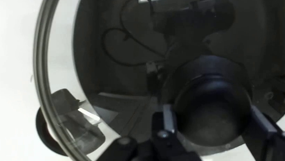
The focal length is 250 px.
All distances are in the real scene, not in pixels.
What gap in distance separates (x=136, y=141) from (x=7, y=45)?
32.6 cm

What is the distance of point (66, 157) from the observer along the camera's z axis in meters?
0.446

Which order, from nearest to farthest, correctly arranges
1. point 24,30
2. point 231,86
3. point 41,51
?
point 231,86 < point 41,51 < point 24,30

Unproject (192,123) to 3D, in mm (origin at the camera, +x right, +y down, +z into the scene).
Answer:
(31, 26, 152)

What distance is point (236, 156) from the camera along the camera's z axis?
0.420m

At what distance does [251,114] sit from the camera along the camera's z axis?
0.490ft

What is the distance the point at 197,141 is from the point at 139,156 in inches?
2.14

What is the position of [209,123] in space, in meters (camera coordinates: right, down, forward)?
(0.040, 0.026, 0.150)

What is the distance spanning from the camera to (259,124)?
0.136m

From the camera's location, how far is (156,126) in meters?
0.140

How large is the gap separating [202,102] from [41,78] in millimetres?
130

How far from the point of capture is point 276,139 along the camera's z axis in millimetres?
119

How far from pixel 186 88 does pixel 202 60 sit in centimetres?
2.5

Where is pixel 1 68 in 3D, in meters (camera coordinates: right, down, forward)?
(-0.205, -0.017, 0.391)

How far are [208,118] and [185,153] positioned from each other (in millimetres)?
53

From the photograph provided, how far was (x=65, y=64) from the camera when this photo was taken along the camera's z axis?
1.237 feet

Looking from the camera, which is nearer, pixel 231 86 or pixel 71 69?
pixel 231 86

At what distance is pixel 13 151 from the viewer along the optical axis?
1.469 ft

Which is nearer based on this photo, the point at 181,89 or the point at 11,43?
the point at 181,89

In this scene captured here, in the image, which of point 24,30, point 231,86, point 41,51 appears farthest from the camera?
point 24,30

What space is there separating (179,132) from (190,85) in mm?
30

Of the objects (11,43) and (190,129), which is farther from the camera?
(11,43)

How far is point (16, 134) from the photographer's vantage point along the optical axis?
43.4 centimetres
